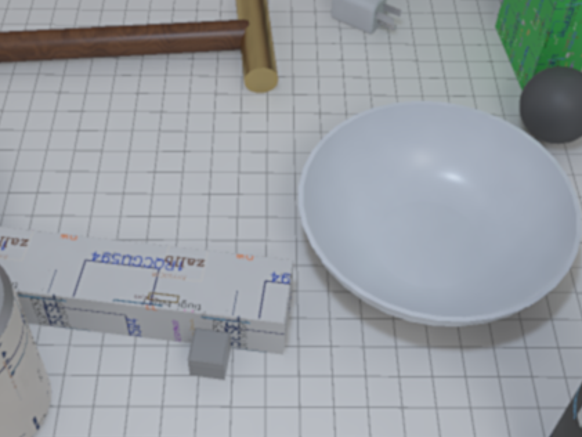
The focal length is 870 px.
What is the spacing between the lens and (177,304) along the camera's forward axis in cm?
51.5

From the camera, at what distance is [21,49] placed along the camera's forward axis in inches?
26.59

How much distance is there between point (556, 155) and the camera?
0.647m

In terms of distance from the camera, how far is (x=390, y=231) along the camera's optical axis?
0.595m

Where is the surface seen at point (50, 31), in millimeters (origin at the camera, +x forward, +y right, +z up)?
(680, -189, 147)

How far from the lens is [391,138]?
0.615m

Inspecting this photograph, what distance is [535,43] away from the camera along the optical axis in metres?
0.651

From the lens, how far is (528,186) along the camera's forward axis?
592 millimetres

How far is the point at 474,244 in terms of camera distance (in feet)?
1.937

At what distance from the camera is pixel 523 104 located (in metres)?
0.633

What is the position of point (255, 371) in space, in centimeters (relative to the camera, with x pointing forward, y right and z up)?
(53.2, -2.2, -9.2)
